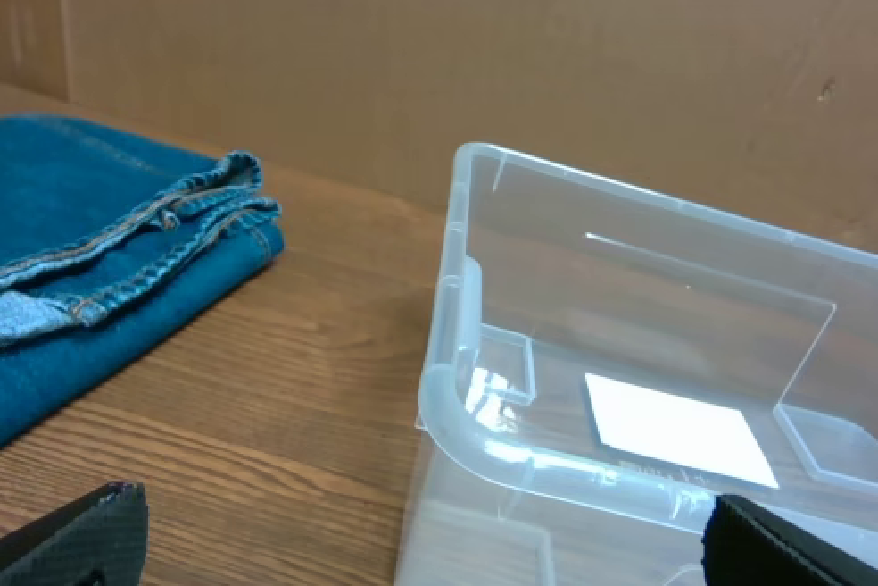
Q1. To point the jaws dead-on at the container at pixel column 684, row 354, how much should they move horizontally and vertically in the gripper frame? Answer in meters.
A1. right: 0.196, down: 0.148

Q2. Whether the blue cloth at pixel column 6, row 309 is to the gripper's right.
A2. no

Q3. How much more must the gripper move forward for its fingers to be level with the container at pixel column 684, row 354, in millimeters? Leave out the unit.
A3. 307

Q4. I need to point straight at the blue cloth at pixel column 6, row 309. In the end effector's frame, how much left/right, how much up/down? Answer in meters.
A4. left: 0.194, down: 0.044

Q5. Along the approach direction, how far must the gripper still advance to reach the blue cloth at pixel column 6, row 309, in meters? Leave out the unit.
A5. 0.169

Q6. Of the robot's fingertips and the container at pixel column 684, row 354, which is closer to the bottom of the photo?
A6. the robot's fingertips

